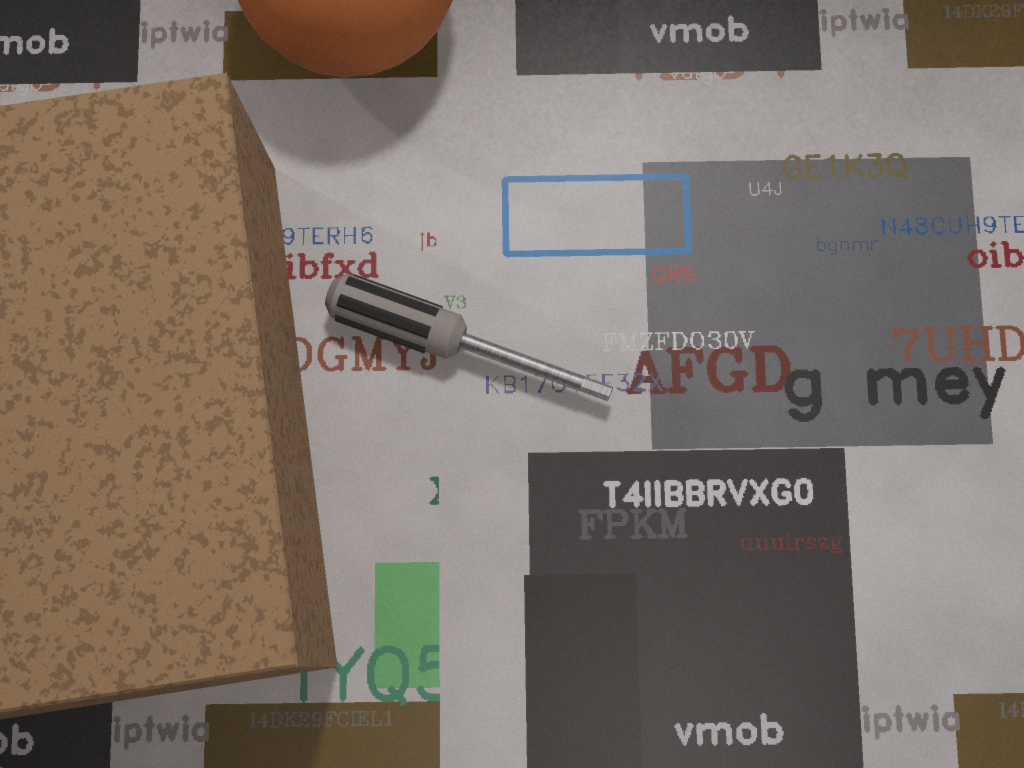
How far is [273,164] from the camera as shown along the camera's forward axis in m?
0.493

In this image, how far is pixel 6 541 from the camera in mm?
387

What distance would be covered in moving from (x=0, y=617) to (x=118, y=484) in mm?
47

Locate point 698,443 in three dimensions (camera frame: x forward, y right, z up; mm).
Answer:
(473, 62, -20)

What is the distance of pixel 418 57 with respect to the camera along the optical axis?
500 mm

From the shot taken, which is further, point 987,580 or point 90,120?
point 987,580

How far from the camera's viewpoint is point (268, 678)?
459 mm

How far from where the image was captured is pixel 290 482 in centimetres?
41.7

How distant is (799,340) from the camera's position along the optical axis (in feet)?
1.571

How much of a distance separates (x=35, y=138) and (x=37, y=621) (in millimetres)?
137

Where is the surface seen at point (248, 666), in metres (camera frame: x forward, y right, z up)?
(0.380, -0.070, -0.075)

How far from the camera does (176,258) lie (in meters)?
0.402

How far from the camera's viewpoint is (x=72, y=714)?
1.502 ft

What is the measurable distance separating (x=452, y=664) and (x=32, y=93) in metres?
0.245

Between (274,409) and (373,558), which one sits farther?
(373,558)

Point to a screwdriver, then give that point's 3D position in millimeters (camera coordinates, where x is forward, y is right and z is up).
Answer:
[433, 329], at (465, -25, 18)

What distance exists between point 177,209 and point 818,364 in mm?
214
